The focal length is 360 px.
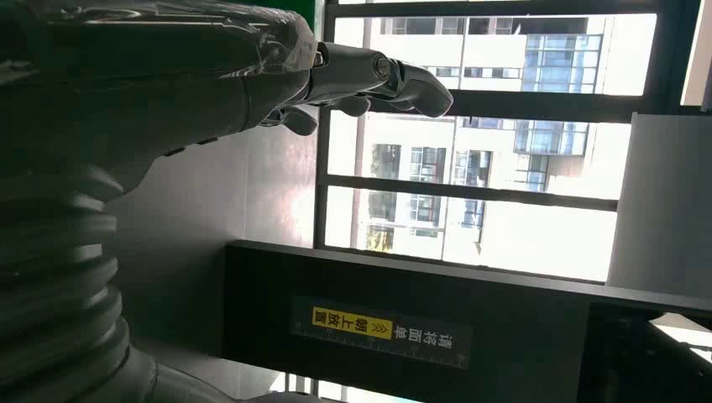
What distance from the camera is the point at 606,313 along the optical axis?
311 mm

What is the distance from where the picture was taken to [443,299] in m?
0.344

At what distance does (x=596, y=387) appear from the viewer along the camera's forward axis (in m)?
0.315

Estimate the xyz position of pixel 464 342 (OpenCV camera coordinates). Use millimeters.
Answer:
(99, 132, 341)

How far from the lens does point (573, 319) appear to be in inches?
12.48

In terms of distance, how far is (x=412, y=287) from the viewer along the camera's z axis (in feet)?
1.151

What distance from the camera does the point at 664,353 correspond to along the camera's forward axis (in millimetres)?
302

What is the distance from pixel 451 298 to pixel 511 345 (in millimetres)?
68

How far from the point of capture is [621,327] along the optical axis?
0.308m

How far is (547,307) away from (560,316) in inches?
0.52

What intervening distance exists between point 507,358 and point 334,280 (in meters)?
0.179

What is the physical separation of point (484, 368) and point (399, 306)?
0.097 m

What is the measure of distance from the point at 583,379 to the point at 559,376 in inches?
0.78

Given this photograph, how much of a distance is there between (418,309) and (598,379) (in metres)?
0.165

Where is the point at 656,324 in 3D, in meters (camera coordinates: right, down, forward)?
(0.251, 0.102, 0.303)

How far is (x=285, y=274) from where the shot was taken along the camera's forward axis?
38.3cm

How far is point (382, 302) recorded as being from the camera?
35.9cm

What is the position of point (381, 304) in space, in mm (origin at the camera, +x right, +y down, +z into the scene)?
(22, 100, 359)
